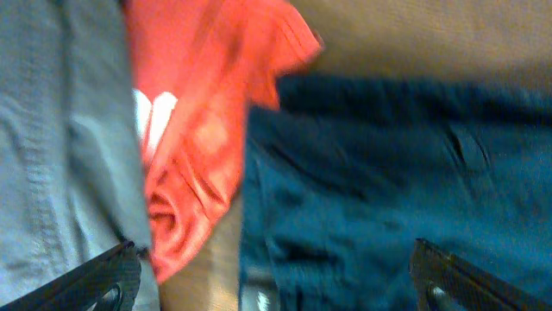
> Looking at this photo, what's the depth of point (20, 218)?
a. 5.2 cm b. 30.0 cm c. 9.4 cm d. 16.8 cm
d.
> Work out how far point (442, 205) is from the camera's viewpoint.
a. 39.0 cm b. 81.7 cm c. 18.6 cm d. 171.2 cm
c.
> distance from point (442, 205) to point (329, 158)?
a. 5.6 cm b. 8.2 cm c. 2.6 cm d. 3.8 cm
b.
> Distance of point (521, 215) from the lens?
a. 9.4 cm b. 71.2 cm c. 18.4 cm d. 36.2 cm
c.
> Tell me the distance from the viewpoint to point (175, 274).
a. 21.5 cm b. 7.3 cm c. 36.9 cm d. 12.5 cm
a.
